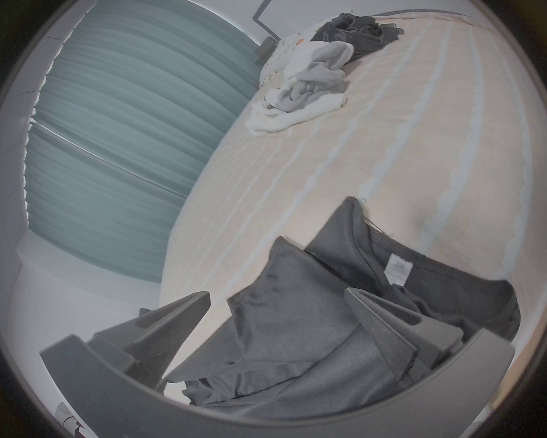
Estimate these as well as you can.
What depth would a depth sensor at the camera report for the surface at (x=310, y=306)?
The camera is 131 mm from the surface at (x=310, y=306).
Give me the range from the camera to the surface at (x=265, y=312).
The camera is 159 mm from the surface at (x=265, y=312).
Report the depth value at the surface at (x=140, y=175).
I'd say 1143 mm.
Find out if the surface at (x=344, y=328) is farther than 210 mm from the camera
no
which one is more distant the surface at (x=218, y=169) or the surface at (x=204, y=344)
Looks like the surface at (x=218, y=169).
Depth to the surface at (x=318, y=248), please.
Approximately 146 mm.
